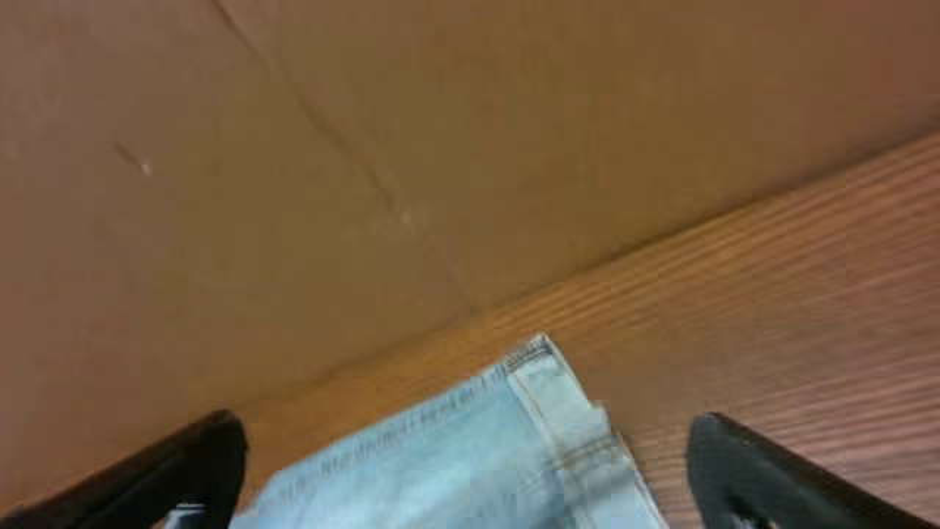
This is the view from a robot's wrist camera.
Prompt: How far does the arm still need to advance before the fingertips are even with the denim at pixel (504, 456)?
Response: About 5.3 in.

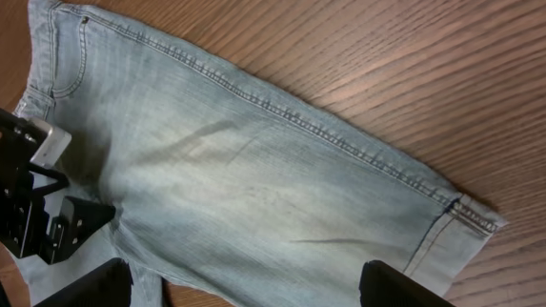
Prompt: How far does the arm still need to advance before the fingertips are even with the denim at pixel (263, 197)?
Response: About 7.5 in.

